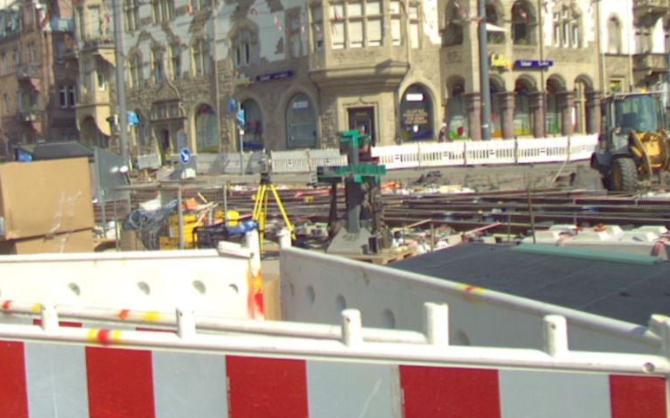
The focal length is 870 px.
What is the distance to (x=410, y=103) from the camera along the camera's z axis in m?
42.5

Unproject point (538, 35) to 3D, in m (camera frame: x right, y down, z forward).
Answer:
(10.24, -8.67, 45.63)

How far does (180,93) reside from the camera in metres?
51.1

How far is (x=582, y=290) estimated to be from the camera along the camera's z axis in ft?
17.1

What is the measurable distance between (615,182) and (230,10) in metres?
27.3

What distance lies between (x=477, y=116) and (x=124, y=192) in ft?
99.5

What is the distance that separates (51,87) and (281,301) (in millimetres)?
61989

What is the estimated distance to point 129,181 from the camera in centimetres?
1404

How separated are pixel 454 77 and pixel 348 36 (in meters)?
6.16

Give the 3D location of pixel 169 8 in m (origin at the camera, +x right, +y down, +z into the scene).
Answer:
(-10.08, -11.91, 51.56)

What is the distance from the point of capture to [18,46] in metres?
69.0

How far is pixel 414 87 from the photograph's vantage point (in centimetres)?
4231

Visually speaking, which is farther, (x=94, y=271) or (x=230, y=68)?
(x=230, y=68)

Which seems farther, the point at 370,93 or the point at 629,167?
the point at 370,93

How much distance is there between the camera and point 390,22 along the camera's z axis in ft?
131

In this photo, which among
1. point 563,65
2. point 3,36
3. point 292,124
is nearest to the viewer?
point 292,124

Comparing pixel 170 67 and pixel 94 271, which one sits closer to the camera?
pixel 94 271

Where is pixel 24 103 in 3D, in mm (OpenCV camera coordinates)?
(-25505, -8407, 68438)

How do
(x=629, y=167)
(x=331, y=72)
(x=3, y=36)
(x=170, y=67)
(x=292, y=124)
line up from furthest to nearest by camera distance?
(x=3, y=36) > (x=170, y=67) > (x=292, y=124) > (x=331, y=72) > (x=629, y=167)

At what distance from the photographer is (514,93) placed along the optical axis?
4430 cm

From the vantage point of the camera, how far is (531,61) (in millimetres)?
45219

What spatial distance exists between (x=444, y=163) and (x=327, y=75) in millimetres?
6919

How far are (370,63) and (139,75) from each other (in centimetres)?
2089
